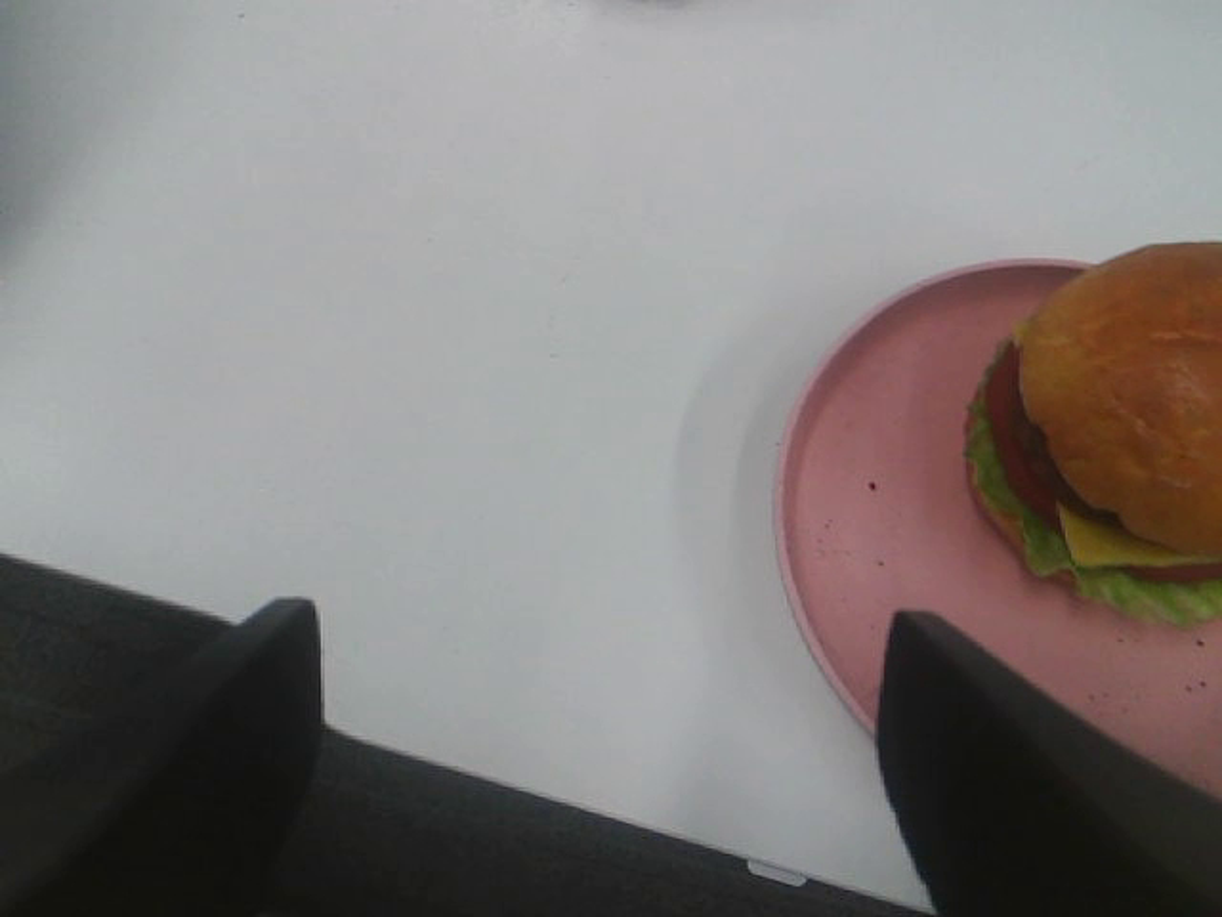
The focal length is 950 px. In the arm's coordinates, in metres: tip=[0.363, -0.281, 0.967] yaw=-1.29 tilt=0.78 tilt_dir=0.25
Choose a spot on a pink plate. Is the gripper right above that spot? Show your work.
Pink plate: pixel (879, 518)
Spot straight below the gripper: (577, 781)
Gap right in the image ≈ 0.107 m
Gap up in the image ≈ 0.088 m
Image right, in the arm's axes = (cos(yaw), sin(yaw)) = (cos(-1.29), sin(-1.29)) = (0.277, -0.961)
Image up, in the arm's axes = (-sin(yaw), cos(yaw)) = (0.961, 0.277)
Move = gap right * image right + gap up * image up = 0.107 * (0.277, -0.961) + 0.088 * (0.961, 0.277) = (0.114, -0.078) m
Target = tip + move = (0.363, -0.281) + (0.114, -0.078) = (0.477, -0.359) m
Distance to move = sqrt(0.114^2 + (-0.078)^2) = 0.138 m
Lined up (within 0.02 m)? 0.138 >= 0.02, so no
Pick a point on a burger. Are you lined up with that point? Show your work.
Burger: pixel (1117, 409)
Spot straight below the gripper: (577, 781)
Gap right in the image ≈ 0.155 m
Gap up in the image ≈ 0.098 m
Image right, in the arm's axes = (cos(yaw), sin(yaw)) = (cos(-1.29), sin(-1.29)) = (0.277, -0.961)
Image up, in the arm's axes = (-sin(yaw), cos(yaw)) = (0.961, 0.277)
Move = gap right * image right + gap up * image up = 0.155 * (0.277, -0.961) + 0.098 * (0.961, 0.277) = (0.137, -0.122) m
Target = tip + move = (0.363, -0.281) + (0.137, -0.122) = (0.500, -0.403) m
Distance to move = sqrt(0.137^2 + (-0.122)^2) = 0.183 m
Lined up (within 0.02 m)? 0.183 >= 0.02, so no
